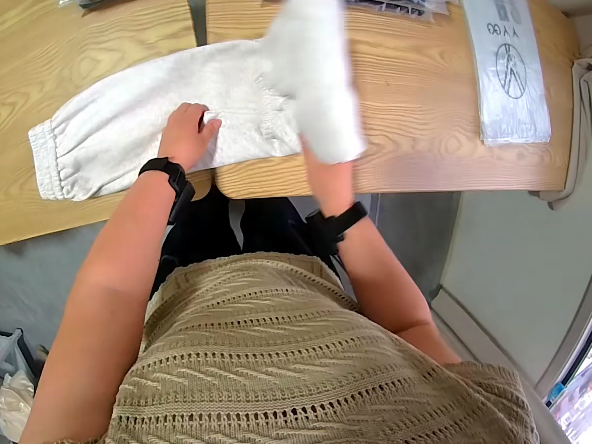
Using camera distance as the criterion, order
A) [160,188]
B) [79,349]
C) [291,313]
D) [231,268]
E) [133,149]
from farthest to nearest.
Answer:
[133,149]
[231,268]
[160,188]
[291,313]
[79,349]

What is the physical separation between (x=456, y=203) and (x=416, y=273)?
0.469m

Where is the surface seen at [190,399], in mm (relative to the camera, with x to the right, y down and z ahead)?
(-62, 113, 164)

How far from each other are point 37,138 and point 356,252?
521 millimetres

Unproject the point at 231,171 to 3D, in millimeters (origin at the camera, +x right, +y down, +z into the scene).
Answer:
(-105, -83, 499)

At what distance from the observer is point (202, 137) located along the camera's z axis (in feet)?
1.385

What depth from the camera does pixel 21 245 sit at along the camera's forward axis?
104.1cm

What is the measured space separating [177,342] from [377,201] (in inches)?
58.97

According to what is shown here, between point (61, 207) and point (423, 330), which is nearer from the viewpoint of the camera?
point (423, 330)

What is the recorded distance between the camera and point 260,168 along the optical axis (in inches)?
20.12

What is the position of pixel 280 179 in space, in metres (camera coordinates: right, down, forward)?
(-0.026, -0.072, 0.527)

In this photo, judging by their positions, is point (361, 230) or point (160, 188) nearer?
point (160, 188)

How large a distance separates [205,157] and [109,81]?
7.96 inches

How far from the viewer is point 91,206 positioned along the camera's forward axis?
0.475 m

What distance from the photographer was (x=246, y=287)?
315 millimetres

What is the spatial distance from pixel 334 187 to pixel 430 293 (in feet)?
5.171

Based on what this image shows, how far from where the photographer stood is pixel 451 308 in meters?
1.331

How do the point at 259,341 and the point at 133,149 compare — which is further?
the point at 133,149

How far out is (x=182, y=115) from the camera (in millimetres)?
421

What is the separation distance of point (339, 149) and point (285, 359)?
0.207m

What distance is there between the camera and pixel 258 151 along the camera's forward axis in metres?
0.478

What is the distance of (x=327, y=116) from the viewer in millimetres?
306

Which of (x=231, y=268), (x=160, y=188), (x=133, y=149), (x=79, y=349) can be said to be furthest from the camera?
(x=133, y=149)
